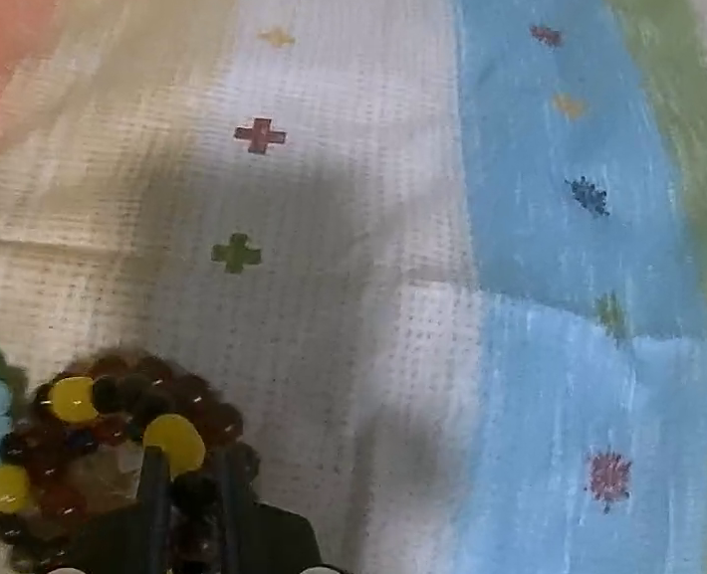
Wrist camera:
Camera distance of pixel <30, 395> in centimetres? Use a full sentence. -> Judging by eye, pixel <30, 395> is 17 cm from the camera.
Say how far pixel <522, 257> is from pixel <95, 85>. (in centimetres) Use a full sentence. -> The actual distance between pixel <522, 257> and pixel <95, 85> is close to 19 cm.
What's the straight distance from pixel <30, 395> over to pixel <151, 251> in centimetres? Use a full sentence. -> Measured point to point, pixel <30, 395> and pixel <151, 251> are 6 cm apart.
